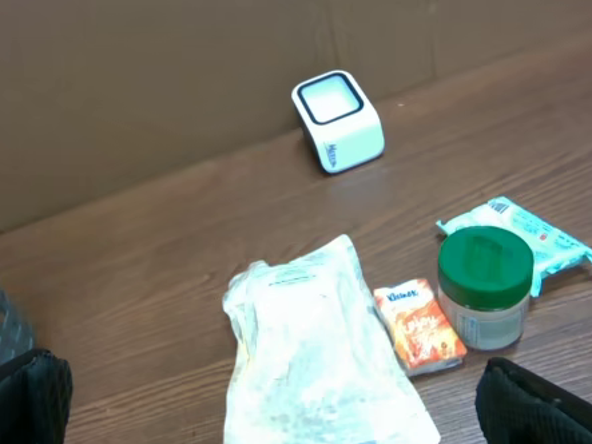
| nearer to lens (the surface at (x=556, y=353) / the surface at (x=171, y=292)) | The surface at (x=556, y=353). |
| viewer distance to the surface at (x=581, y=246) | 0.383 metres. |
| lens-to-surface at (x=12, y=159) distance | 0.660 metres. |
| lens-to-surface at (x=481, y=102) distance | 0.630 metres. |
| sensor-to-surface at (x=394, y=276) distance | 0.446 metres. |
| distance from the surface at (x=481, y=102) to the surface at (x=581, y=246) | 0.312 metres. |
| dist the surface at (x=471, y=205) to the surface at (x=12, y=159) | 0.671 metres. |
